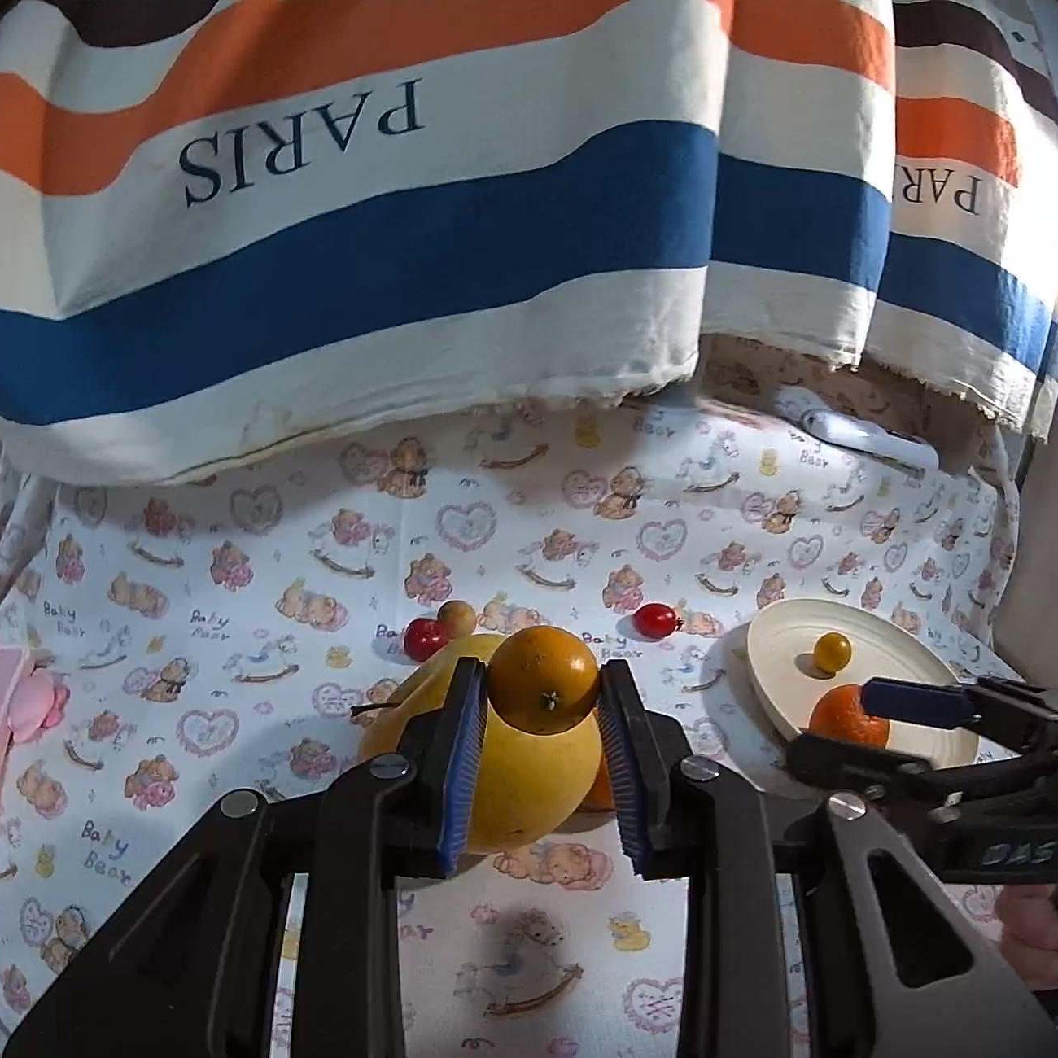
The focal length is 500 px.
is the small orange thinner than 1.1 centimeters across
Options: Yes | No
No
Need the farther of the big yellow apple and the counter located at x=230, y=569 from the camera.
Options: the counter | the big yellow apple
the counter
